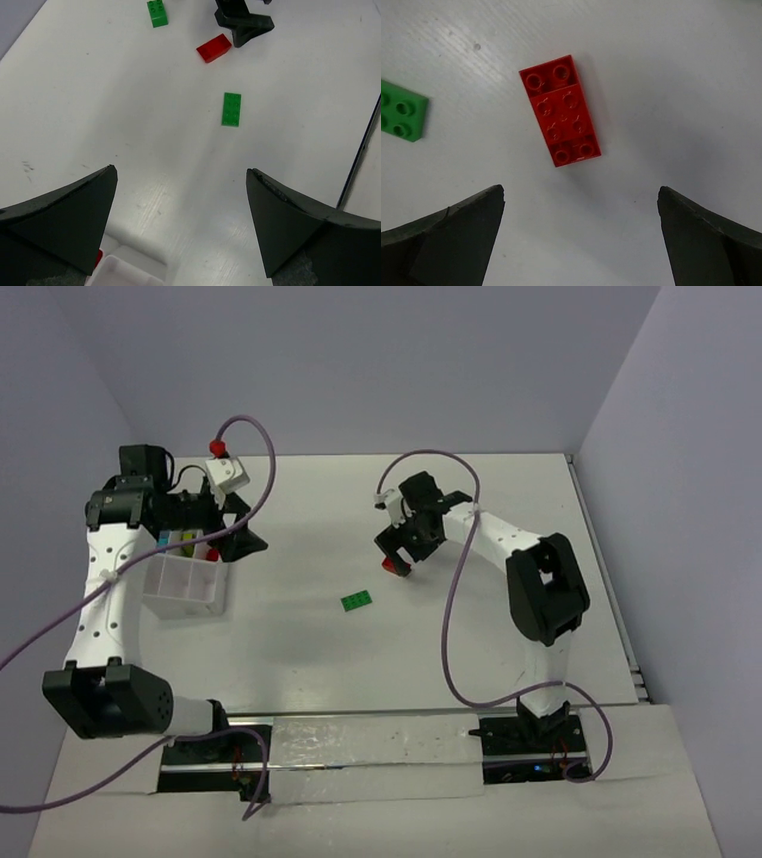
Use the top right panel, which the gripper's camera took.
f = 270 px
[request] Checking alignment with the red lego at x=560, y=110: does the arm go left or right? Format: JSON
[reply] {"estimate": "left"}
[request] Please tell me the depth of the green lego at x=394, y=108 as seen from the camera. Use mm. Format: JSON
[reply] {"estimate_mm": 171}
[request] Distance the end effector must still advance to come level with the red lego at x=560, y=110 in mm? Format: JSON
[reply] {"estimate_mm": 44}
[request] In the left-right direction, how far is the green lego at x=394, y=108 from the fingers in mm? Format: JSON Use signs: + is right.
[reply] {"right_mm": -119}
